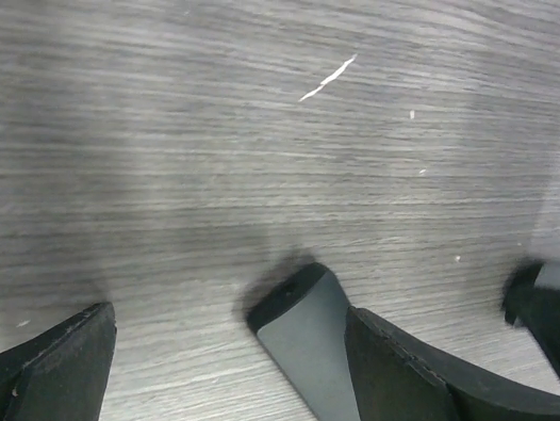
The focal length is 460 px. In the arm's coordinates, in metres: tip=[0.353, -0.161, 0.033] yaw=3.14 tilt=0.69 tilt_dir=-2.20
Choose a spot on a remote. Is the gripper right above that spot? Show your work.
Remote: at (309, 346)
Where the gripper would land: (205, 293)
Gap right in the image: about 0.036 m
Gap up in the image: about -0.023 m
Image right, in the arm's axes = (cos(yaw), sin(yaw)) = (cos(3.14), sin(3.14)) = (-1.000, 0.002)
Image up, in the arm's axes = (-sin(yaw), cos(yaw)) = (-0.002, -1.000)
Move = gap right * image right + gap up * image up = 0.036 * (-1.000, 0.002) + (-0.023) * (-0.002, -1.000) = (-0.036, 0.023) m
Target = tip + move = (0.353, -0.161) + (-0.036, 0.023) = (0.317, -0.138) m
Distance to move = sqrt((-0.036)^2 + 0.023^2) = 0.043 m
Lined up (within 0.02 m)? 0.043 >= 0.02, so no
